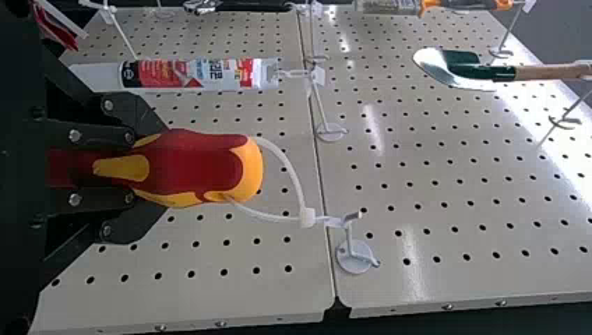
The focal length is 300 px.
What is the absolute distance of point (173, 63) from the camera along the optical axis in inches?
11.88

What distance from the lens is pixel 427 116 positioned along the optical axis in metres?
0.408

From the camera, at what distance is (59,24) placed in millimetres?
411

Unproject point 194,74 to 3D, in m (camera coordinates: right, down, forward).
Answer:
(-0.105, -0.091, 0.300)

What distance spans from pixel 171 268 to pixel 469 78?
352mm

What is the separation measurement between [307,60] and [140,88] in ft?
0.882

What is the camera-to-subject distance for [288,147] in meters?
0.369

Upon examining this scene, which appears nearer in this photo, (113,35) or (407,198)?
(407,198)

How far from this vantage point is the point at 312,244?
290mm

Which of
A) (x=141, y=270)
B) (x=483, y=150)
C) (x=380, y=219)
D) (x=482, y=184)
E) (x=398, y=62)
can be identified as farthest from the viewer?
(x=398, y=62)

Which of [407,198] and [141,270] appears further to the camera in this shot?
[407,198]

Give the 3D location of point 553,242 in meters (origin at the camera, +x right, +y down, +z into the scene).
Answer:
(0.247, 0.074, 0.293)

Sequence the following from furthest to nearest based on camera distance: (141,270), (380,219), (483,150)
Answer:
(483,150), (380,219), (141,270)

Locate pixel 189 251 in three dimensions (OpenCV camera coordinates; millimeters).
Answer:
(-104, 80, 282)

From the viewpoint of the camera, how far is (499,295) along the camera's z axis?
26.1 centimetres

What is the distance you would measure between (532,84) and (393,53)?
0.215 metres

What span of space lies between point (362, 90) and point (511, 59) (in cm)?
27.9

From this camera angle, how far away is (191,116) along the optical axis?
1.319 feet

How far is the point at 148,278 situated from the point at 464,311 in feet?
0.944

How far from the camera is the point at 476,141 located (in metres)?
0.378

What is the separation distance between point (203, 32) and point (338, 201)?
0.418 m

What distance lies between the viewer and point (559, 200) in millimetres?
324
